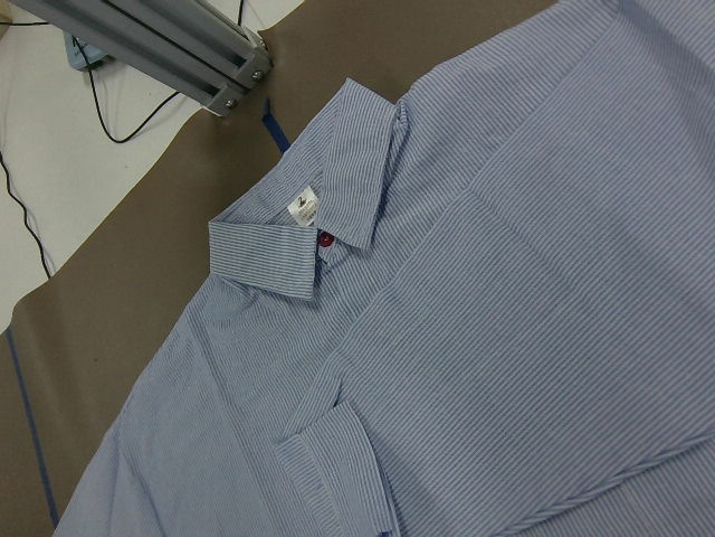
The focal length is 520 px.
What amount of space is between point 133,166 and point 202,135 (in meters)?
0.270

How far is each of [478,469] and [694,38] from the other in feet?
0.829

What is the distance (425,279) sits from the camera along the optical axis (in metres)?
0.330

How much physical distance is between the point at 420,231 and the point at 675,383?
6.40 inches

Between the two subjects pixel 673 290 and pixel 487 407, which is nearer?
pixel 673 290

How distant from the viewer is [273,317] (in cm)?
39.0

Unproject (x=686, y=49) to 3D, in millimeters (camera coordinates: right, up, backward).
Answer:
(165, 109, -258)

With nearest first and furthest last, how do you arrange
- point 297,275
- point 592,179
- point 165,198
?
point 592,179, point 297,275, point 165,198

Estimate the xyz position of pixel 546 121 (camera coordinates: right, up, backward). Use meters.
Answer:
(0.111, 0.086, -0.305)

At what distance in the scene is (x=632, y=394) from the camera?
0.263 m

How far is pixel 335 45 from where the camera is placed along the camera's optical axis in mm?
393

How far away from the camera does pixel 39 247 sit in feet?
2.491

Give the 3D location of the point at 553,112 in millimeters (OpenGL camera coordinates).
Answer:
(114, 91, -303)

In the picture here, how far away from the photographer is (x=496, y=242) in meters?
0.309

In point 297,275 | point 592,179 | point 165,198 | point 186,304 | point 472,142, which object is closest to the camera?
point 592,179

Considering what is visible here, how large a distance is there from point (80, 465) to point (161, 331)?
0.528 ft

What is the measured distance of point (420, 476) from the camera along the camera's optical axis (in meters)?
0.313

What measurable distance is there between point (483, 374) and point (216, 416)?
219 mm

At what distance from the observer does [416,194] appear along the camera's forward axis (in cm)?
34.5

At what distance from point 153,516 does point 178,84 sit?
348 mm

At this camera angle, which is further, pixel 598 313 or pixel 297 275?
pixel 297 275

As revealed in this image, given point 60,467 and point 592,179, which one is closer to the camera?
point 592,179

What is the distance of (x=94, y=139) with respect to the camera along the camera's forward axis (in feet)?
2.370
